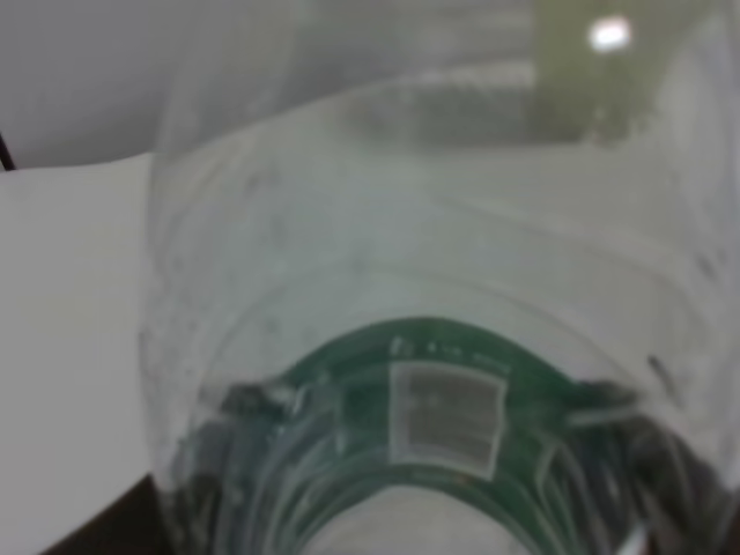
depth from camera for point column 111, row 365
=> 0.321 m, roughly.
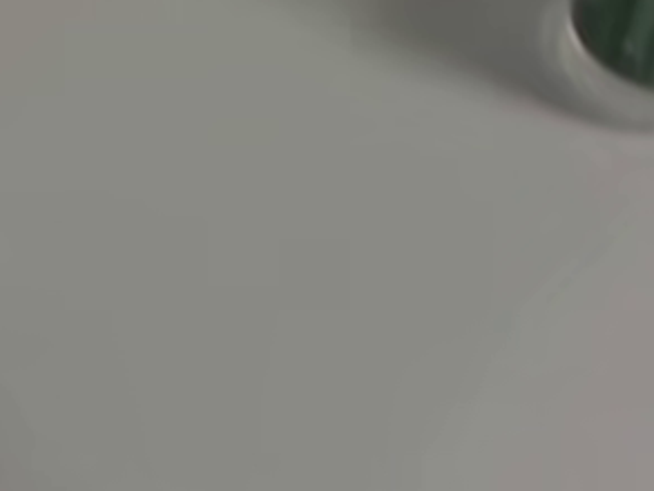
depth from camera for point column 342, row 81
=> 0.417 m, roughly.
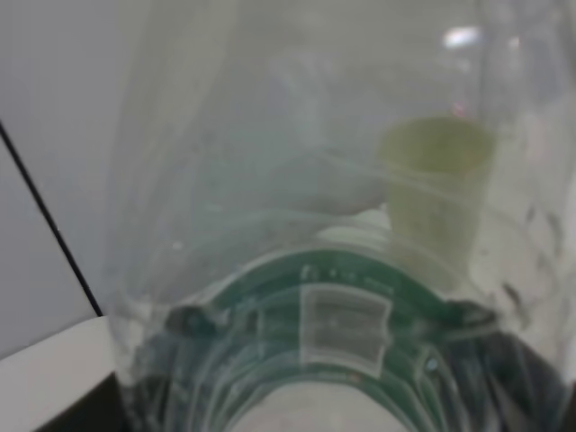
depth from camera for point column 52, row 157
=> 0.498 m, roughly.
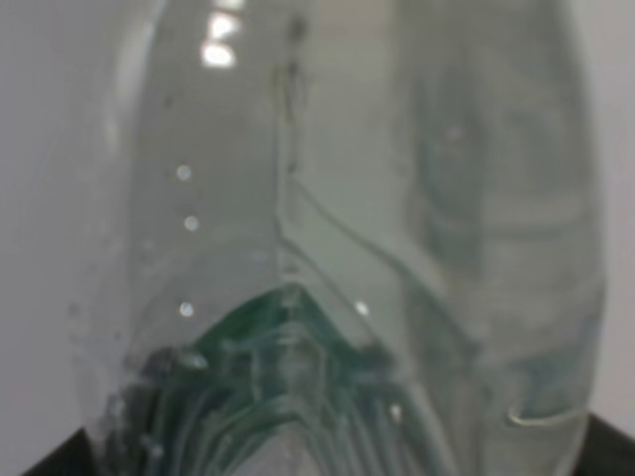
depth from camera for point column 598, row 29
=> 0.245 m, roughly.
